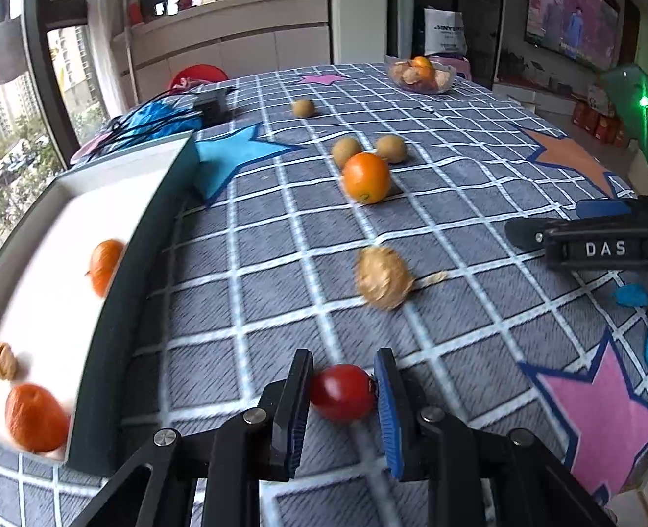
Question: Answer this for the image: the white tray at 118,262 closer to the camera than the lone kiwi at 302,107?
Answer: Yes.

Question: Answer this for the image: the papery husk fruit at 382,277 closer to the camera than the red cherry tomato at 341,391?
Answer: No.

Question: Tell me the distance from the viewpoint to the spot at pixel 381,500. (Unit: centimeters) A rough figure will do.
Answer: 8 cm.

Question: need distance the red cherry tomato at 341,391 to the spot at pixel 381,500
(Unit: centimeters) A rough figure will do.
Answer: 5 cm.

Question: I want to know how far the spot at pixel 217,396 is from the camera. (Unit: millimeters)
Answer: 120 mm.

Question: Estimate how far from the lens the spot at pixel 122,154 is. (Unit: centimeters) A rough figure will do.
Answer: 26 cm.

